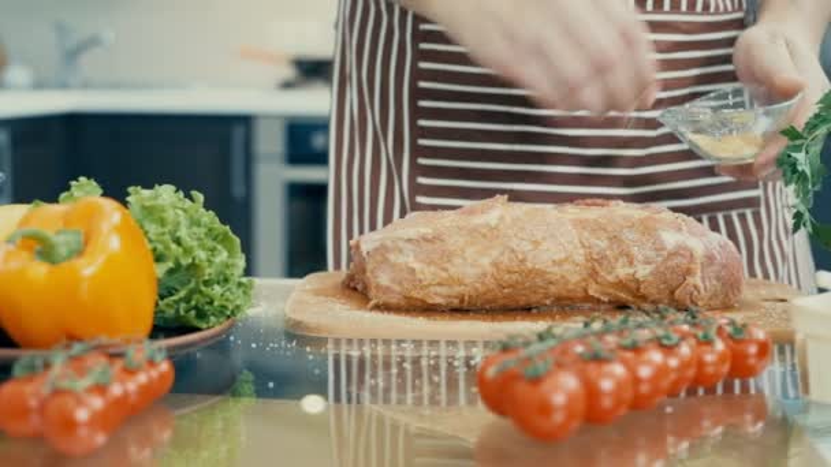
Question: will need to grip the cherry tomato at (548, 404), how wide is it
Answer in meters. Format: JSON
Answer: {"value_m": 0.034}

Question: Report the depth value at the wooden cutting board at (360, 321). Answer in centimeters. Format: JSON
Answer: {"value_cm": 141.6}

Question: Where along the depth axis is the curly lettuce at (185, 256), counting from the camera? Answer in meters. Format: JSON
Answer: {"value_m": 1.326}

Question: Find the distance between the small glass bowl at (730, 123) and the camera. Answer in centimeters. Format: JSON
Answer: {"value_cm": 154.2}

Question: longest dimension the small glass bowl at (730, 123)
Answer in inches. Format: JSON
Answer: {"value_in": 3.9}

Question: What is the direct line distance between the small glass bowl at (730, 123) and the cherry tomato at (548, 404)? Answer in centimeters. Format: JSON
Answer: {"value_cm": 52.7}

